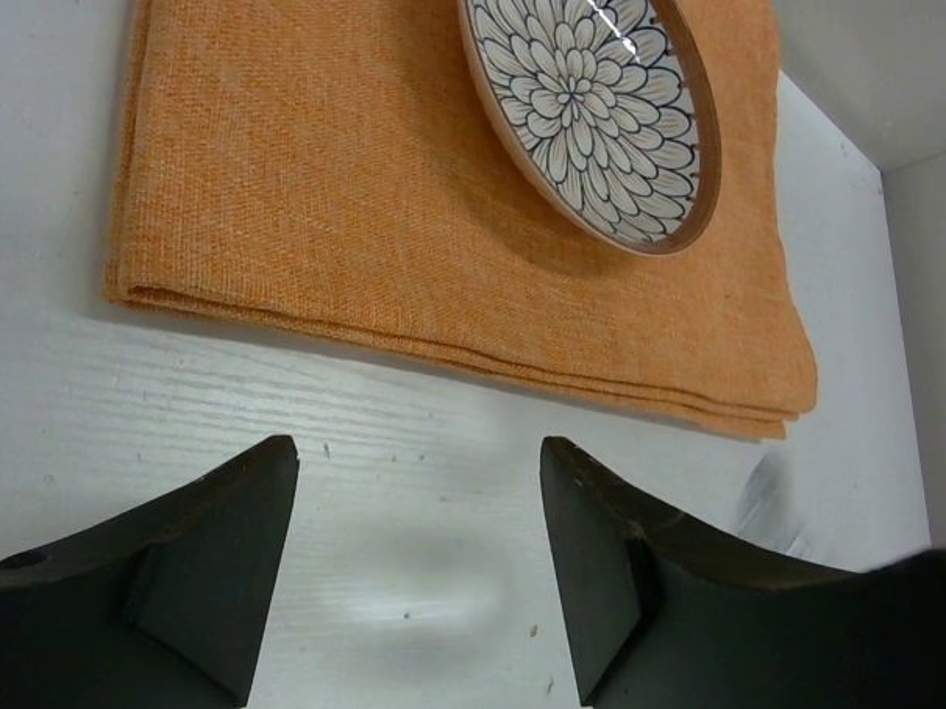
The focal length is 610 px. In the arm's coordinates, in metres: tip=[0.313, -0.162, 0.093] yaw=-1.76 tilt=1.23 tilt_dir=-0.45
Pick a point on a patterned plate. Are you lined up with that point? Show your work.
Patterned plate: pixel (593, 86)
Going straight down, the gripper lands at: (288, 480)
Gap right in the picture: about 0.159 m
Gap up in the picture: about 0.233 m
Picture right, in the arm's axes = (cos(yaw), sin(yaw)) = (cos(-1.76), sin(-1.76)) = (-0.188, -0.982)
Picture up, in the arm's axes = (-sin(yaw), cos(yaw)) = (0.982, -0.188)
Move = gap right * picture right + gap up * picture up = 0.159 * (-0.188, -0.982) + 0.233 * (0.982, -0.188) = (0.199, -0.200) m
New position = tip + move = (0.313, -0.162) + (0.199, -0.200) = (0.512, -0.362) m
Length of the move = sqrt(0.199^2 + (-0.200)^2) = 0.282 m
Lined up (within 0.02 m)? 0.282 >= 0.02, so no
